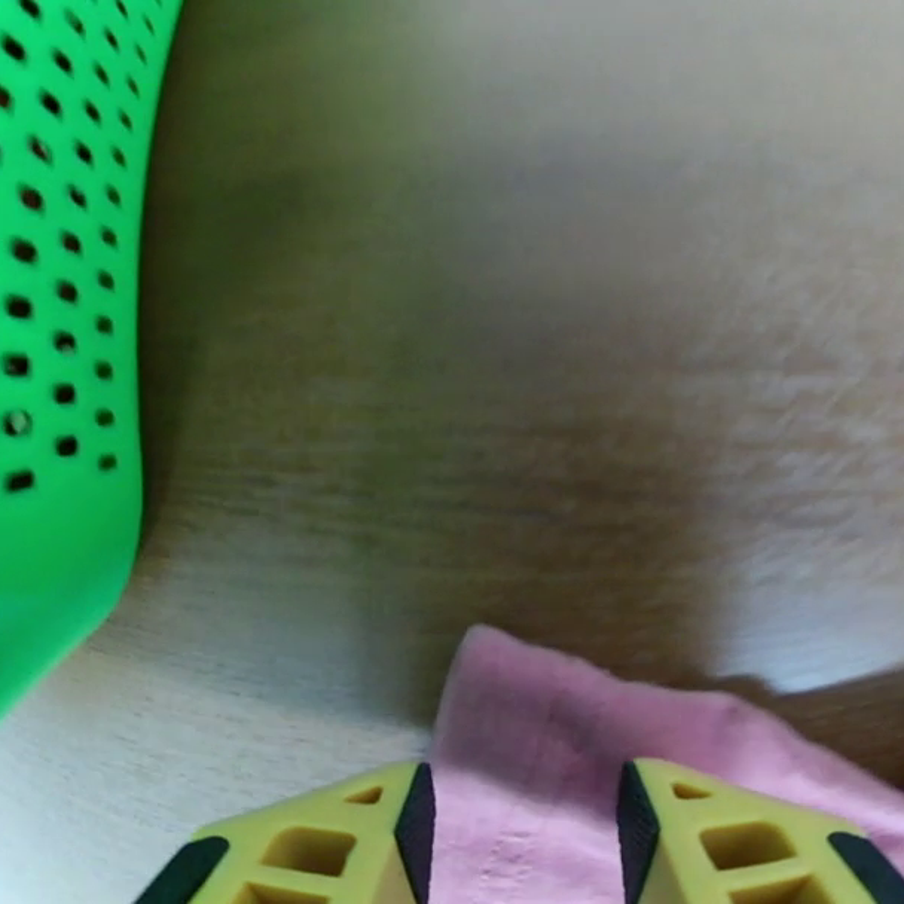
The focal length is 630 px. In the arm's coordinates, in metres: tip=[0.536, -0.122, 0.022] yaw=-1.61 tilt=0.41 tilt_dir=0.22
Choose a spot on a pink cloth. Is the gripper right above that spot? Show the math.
Pink cloth: pixel (534, 736)
Where the gripper would land: (554, 751)
Gap right in the image ≈ -0.003 m
Gap up in the image ≈ 0.003 m
Image right, in the arm's axes = (cos(yaw), sin(yaw)) = (cos(-1.61), sin(-1.61)) = (-0.039, -0.999)
Image up, in the arm's axes = (-sin(yaw), cos(yaw)) = (0.999, -0.039)
Move = gap right × image right + gap up × image up = -0.003 × (-0.039, -0.999) + 0.003 × (0.999, -0.039) = (0.003, 0.003) m
Target = tip + move = (0.536, -0.122) + (0.003, 0.003) = (0.539, -0.119) m
Distance to move = √(0.003² + 0.003²) = 0.004 m
Lined up (within 0.02 m)? 0.004 < 0.02, so yes
